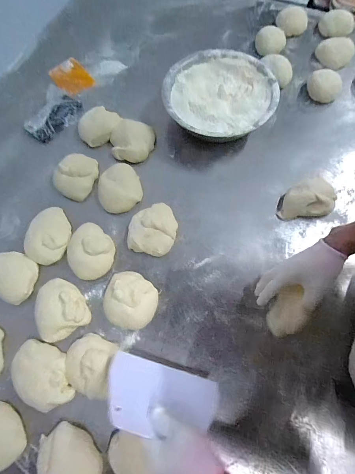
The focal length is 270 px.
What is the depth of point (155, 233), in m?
0.60
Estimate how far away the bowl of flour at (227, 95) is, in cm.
71.0
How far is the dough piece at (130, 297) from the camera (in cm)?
55.8
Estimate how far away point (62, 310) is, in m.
0.54
